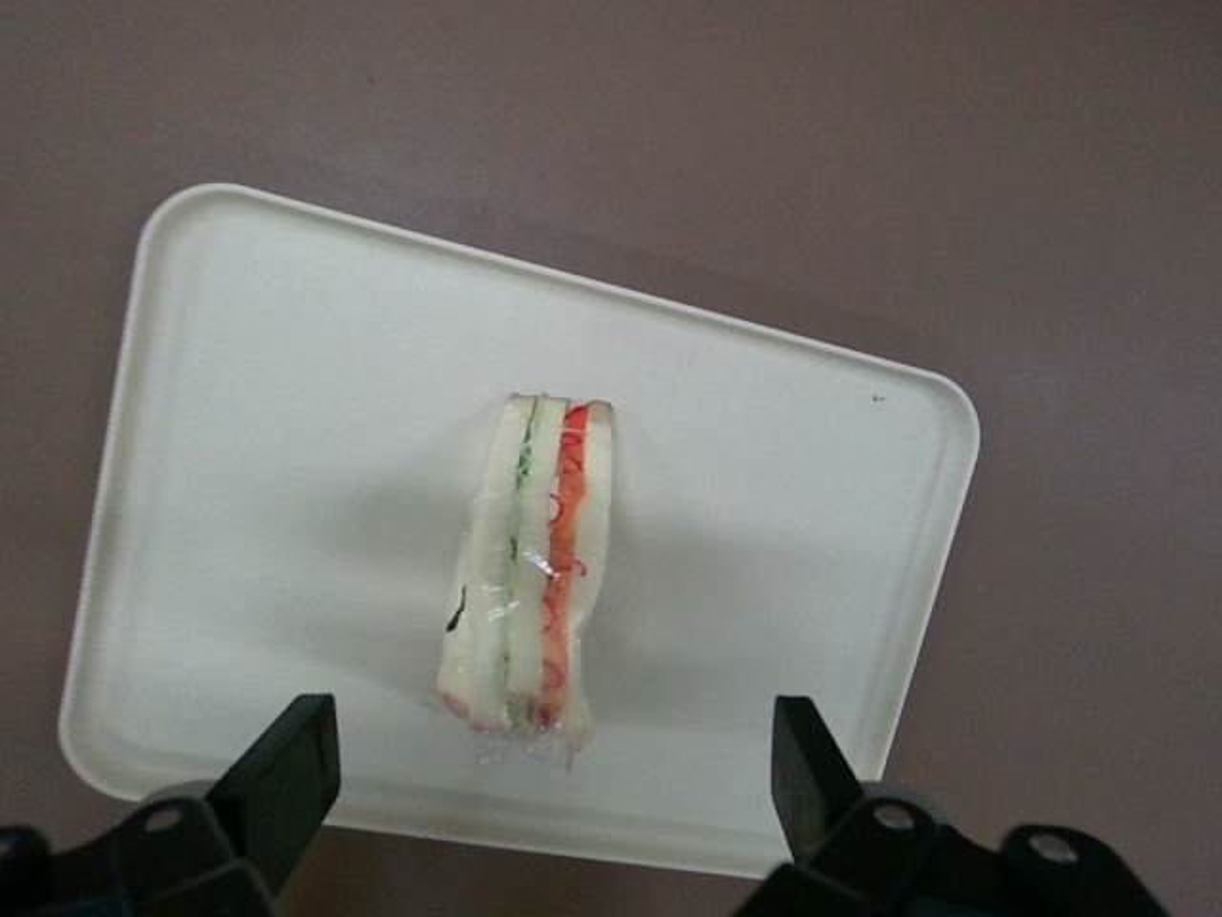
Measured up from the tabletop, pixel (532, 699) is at 10.2 cm.
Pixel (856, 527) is 0.0 cm above the tabletop.
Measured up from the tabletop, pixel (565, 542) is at 6.2 cm.
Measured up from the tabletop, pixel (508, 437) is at 1.6 cm.
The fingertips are 17.8 cm off the tabletop.
